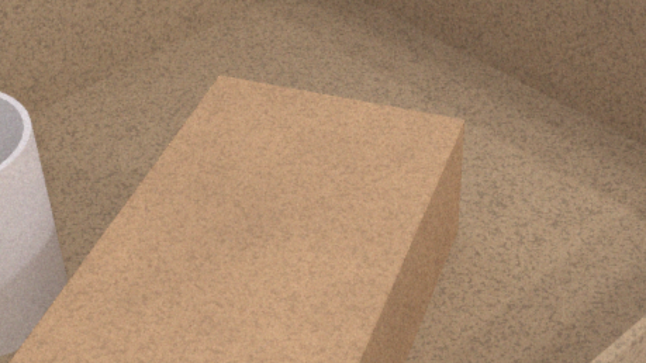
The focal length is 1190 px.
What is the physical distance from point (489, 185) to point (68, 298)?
24.7 cm

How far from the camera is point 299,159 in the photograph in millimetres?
526

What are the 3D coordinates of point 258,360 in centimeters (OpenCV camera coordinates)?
(-2.4, 6.6, 43.3)

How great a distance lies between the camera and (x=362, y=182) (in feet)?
1.680

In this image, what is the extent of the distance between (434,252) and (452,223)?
3.6cm

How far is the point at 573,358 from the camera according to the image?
52.2 centimetres

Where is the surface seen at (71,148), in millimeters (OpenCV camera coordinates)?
(-137, -18, 651)

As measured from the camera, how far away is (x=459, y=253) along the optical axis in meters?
0.577

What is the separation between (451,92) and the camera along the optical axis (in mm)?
684

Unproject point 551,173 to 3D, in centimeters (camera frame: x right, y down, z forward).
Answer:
(12.0, -0.4, 62.4)

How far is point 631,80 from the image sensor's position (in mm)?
627

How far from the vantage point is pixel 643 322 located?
1.237 feet

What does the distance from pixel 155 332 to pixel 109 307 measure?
0.078ft

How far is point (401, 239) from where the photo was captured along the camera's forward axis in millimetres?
482

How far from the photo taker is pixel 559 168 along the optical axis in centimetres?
62.7
